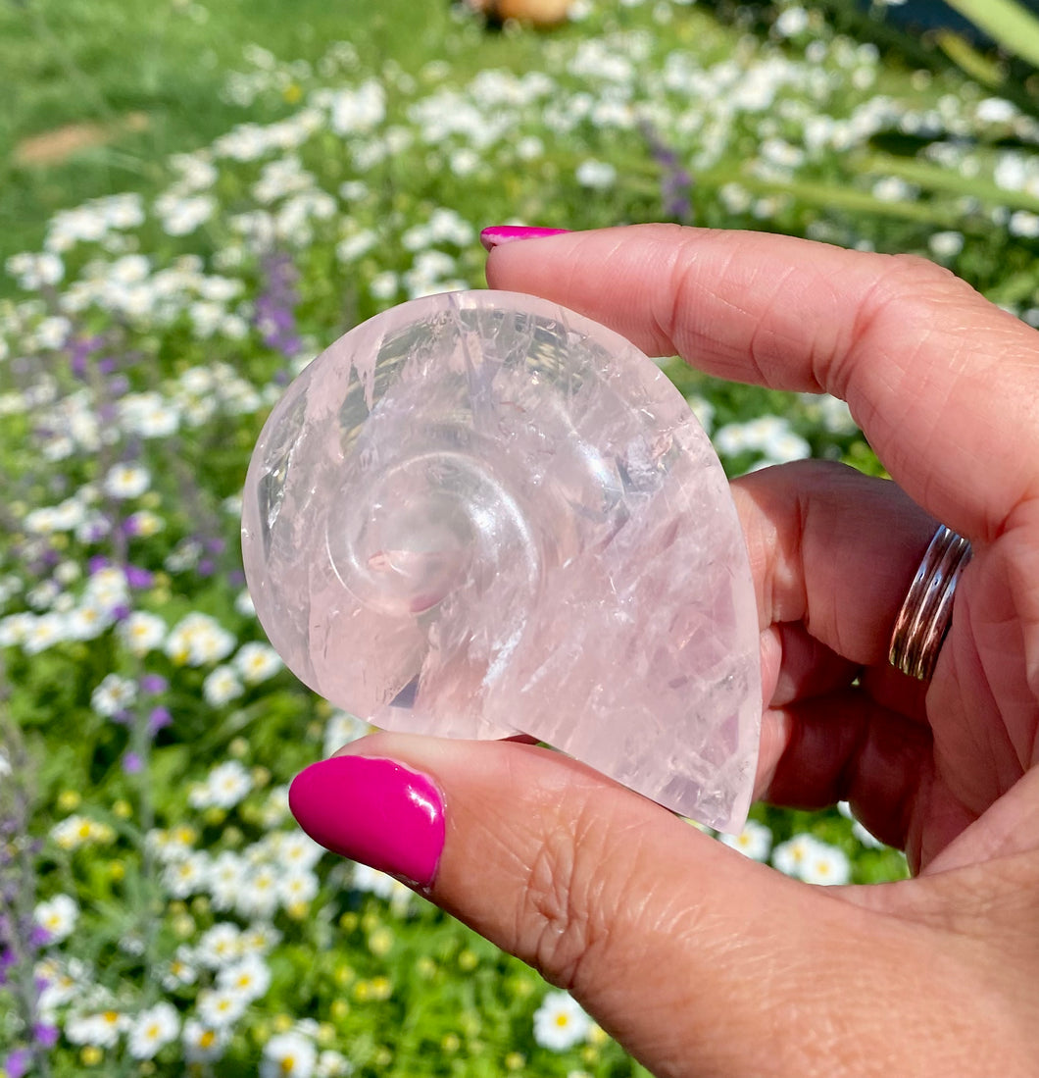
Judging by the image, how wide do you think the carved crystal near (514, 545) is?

Approx. 65 mm.

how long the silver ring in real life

Approx. 19 mm.

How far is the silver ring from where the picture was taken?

Approx. 192 mm.

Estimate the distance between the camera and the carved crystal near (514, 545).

Approx. 170 mm.

